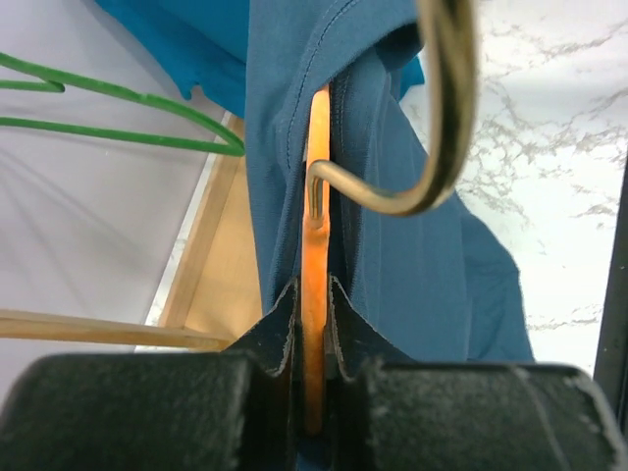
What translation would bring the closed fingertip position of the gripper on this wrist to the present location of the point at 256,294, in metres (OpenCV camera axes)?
(-0.105, 0.080, 0.503)

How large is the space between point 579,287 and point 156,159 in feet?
2.275

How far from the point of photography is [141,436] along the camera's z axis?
3.1 cm

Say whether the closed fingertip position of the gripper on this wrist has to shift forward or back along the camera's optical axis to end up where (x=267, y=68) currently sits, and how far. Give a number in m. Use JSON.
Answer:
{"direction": "forward", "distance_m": 0.019}

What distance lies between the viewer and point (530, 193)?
53.6cm

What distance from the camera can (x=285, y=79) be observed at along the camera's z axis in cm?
16.4

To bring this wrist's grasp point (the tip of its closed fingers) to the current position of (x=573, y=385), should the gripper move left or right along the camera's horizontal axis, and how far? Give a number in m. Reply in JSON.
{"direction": "right", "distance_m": 0.025}

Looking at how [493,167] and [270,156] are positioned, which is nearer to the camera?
[270,156]

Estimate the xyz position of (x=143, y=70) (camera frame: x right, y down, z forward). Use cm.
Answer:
(-29.7, -28.1, 64.3)

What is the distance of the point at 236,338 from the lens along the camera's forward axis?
25.24 inches

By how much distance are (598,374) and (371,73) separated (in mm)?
489

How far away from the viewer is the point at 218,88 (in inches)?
25.77

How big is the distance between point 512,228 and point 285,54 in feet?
1.536

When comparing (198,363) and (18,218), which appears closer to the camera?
(198,363)

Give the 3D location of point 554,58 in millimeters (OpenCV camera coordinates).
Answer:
(359, -272, 580)

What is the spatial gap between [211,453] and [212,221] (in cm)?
71.2

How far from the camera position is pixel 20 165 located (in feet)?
1.683

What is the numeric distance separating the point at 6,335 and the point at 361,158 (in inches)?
14.07

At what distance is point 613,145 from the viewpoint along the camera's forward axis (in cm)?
51.4

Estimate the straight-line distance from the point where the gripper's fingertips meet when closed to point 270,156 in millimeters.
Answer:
57

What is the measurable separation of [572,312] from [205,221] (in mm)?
584

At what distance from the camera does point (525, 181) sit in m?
0.544

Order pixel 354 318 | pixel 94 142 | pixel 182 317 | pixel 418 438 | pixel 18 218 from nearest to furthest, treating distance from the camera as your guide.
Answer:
pixel 418 438 → pixel 354 318 → pixel 18 218 → pixel 94 142 → pixel 182 317

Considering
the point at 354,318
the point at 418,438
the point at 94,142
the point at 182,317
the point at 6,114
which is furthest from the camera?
the point at 182,317

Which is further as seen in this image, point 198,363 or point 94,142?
point 94,142

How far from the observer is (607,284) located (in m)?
0.476

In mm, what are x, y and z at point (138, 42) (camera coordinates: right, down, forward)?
(-297, -319, 625)
